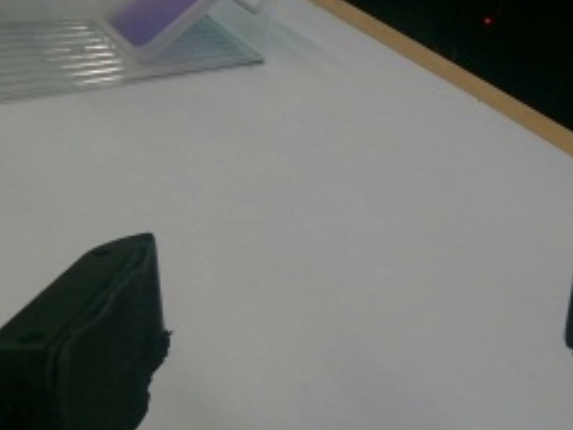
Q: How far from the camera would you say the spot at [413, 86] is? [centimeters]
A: approx. 43.1 cm
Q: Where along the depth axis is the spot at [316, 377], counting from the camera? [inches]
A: approx. 8.0 in
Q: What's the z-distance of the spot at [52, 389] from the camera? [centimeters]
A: approx. 6.2 cm
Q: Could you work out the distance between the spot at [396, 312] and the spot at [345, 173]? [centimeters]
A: approx. 10.4 cm
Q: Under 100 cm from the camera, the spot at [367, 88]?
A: yep
